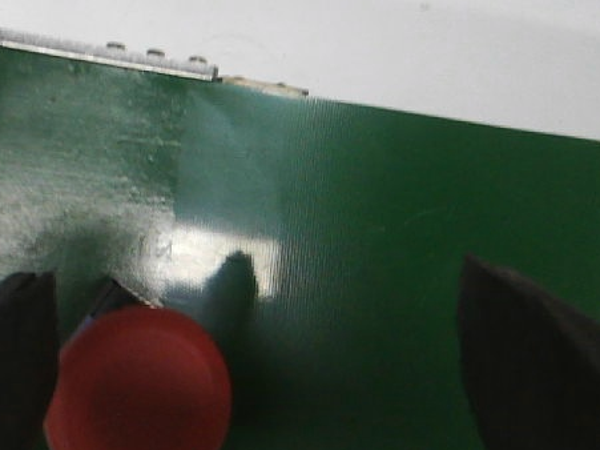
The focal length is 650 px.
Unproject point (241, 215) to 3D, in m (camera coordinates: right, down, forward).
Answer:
(-0.020, -0.003, 0.218)

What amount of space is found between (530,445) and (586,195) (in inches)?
6.96

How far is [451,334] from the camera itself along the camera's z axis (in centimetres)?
23.6

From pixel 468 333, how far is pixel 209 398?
5.8 cm

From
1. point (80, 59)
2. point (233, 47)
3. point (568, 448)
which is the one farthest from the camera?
point (233, 47)

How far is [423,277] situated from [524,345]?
136 millimetres

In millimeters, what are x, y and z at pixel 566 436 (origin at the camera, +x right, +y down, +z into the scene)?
(34, 27, 89)

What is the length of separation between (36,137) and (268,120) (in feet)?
0.248

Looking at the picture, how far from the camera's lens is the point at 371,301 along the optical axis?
0.230 meters

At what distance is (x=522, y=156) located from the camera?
0.246 metres

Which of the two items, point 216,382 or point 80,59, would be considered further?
point 80,59

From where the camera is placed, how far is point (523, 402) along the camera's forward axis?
0.100m

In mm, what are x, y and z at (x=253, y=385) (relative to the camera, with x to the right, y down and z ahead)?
(-15, 52, 218)

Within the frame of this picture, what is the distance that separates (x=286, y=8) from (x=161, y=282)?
0.150 m

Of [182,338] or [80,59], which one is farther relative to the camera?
[80,59]

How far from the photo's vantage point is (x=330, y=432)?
0.734 ft

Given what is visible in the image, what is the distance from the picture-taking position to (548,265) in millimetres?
248

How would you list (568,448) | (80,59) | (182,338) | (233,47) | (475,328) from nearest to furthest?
(568,448) → (475,328) → (182,338) → (80,59) → (233,47)

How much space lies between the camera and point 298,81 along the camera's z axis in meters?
0.295

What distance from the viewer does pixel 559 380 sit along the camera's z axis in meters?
0.091

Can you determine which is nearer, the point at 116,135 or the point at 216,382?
the point at 216,382

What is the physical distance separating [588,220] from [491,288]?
0.531 ft

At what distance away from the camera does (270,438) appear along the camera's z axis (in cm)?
21.8
